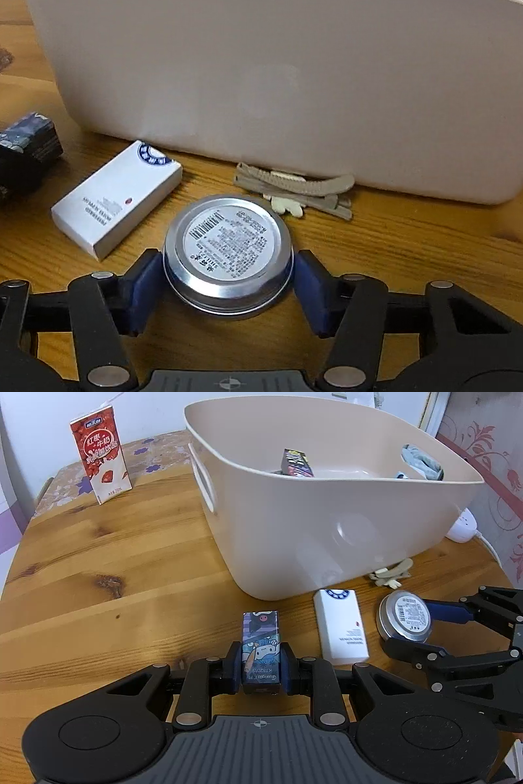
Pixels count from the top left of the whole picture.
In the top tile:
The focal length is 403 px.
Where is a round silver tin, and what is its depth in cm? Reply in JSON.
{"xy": [228, 241], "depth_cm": 13.7}
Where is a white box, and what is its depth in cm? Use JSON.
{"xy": [118, 198], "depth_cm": 17.6}
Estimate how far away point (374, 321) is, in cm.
7.4
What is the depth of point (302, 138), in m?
0.17
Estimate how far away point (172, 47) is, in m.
0.15
